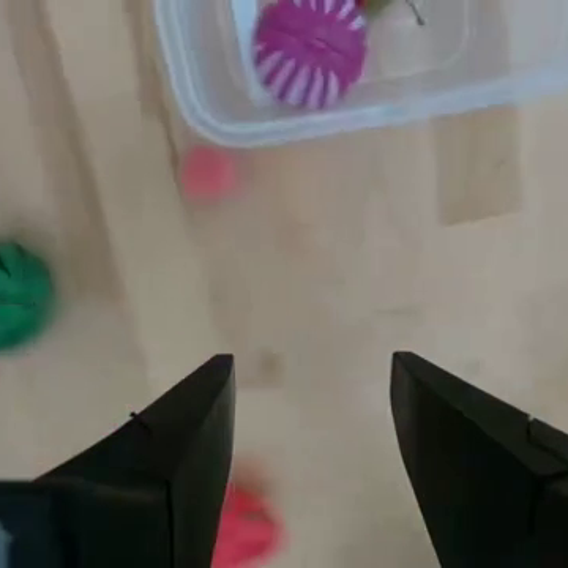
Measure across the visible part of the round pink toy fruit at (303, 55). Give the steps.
Physical size ≈ 5.1 cm
Edge pixels: (254, 55), (365, 55)
Size in pixels = 365 - 254 = 111 px
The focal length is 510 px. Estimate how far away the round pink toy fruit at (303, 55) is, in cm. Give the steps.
Depth = focal length · physical size / size in pixels = 510 · 5.1 / 111 = 23.4 cm
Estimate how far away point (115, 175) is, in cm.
27.9
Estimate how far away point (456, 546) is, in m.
0.077
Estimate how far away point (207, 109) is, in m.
0.271
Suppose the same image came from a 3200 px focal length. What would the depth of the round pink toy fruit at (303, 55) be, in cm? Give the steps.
Depth = focal length · physical size / size in pixels = 3200 · 5.1 / 111 = 147.0 cm
